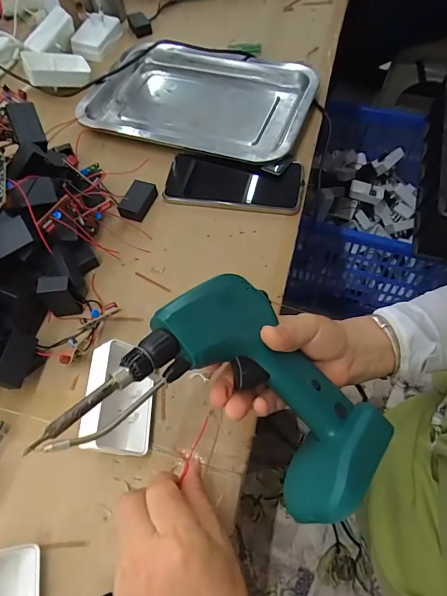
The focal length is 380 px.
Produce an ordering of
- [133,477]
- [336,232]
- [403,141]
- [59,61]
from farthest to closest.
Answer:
[403,141] > [336,232] > [59,61] > [133,477]

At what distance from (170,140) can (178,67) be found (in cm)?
20.4

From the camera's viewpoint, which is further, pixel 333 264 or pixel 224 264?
pixel 333 264

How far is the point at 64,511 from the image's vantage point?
0.317 meters

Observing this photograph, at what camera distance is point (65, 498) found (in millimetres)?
321

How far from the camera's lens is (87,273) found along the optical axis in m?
0.428

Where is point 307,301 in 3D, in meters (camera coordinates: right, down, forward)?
(0.269, 0.012, 1.227)

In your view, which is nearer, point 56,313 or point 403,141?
point 56,313

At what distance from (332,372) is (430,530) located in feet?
0.583

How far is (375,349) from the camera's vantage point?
0.333 m

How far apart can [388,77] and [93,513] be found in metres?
1.442

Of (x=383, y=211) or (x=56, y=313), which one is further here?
(x=383, y=211)

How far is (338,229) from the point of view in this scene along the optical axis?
3.044 ft

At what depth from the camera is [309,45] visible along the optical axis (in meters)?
0.780

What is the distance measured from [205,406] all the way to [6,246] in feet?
0.801

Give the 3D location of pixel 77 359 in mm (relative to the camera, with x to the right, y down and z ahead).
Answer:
(-145, 61, 381)

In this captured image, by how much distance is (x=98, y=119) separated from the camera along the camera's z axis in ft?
1.759

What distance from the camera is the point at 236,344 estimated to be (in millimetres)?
276

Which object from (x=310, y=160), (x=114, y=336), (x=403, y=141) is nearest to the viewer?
(x=114, y=336)

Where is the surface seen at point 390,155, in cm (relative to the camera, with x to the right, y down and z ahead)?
(49.2, -42.0, 113.1)

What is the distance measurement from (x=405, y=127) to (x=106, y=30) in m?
0.901

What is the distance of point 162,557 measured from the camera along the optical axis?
22.1 centimetres

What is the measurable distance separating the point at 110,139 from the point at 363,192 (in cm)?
77.9
